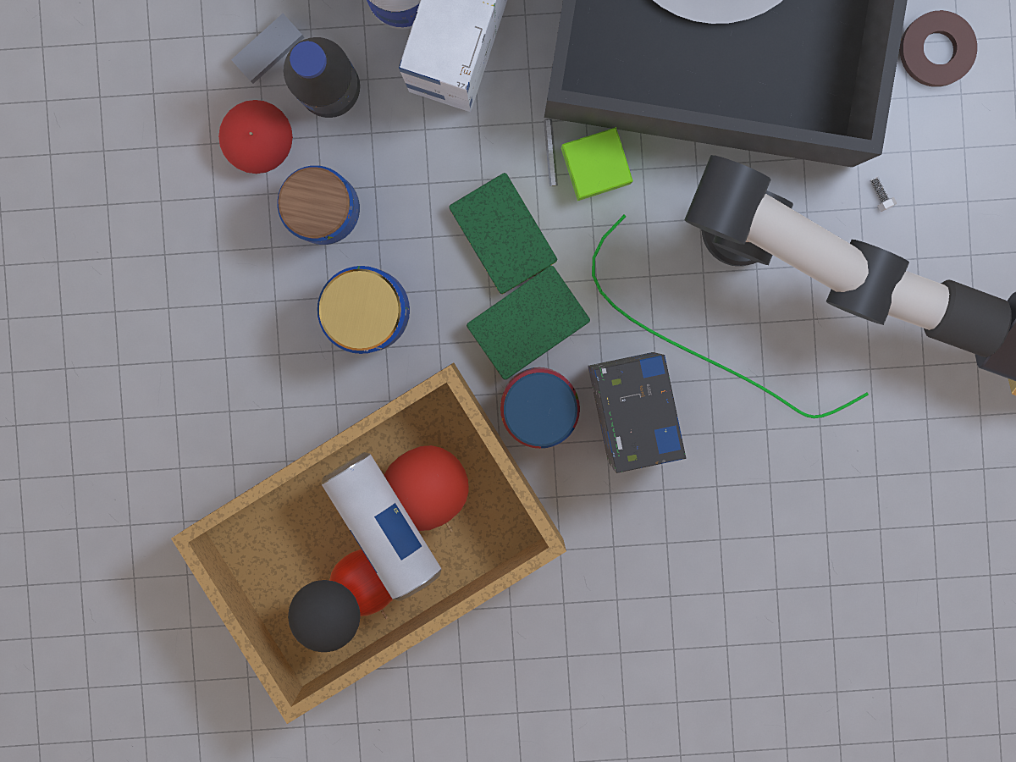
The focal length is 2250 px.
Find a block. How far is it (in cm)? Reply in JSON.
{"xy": [596, 163], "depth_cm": 211.1}
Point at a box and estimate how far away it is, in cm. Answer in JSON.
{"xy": [637, 411], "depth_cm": 200.4}
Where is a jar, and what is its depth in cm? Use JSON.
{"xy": [539, 407], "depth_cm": 206.4}
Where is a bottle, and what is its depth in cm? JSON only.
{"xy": [322, 77], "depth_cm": 196.9}
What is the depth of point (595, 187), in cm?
211.1
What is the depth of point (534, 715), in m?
2.18
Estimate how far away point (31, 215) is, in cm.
216.5
